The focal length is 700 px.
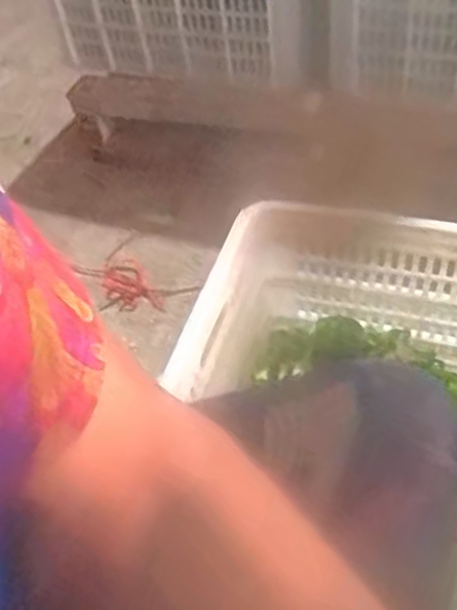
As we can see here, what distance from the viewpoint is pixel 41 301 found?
10.51 inches

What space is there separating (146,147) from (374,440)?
96.3 centimetres

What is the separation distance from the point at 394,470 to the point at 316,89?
36.85 inches

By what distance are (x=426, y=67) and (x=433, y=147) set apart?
150 mm

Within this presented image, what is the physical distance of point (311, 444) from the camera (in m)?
0.416

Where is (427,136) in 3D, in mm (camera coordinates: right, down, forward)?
(346, -293, 1190)

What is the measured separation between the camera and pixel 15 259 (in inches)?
10.18

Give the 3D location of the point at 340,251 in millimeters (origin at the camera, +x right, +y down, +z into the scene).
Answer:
(136, -66, 844)

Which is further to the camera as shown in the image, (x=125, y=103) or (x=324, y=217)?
(x=125, y=103)

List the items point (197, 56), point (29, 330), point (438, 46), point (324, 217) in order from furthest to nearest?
1. point (197, 56)
2. point (438, 46)
3. point (324, 217)
4. point (29, 330)

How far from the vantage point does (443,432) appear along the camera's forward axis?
401 mm

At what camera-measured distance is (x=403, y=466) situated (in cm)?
40.5

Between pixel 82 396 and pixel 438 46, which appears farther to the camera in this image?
pixel 438 46

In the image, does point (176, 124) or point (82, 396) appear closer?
point (82, 396)

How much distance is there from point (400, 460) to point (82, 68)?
1.123m

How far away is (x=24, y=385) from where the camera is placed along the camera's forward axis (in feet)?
0.849

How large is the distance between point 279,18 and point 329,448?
893mm

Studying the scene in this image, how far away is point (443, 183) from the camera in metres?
1.237

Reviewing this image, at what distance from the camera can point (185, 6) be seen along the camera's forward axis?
113.8 centimetres

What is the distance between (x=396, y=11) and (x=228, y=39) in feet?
0.939

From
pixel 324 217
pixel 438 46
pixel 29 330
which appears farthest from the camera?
pixel 438 46

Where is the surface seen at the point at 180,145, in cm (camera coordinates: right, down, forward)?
(-8.6, -28.7, 124.5)

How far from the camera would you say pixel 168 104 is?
1266 mm
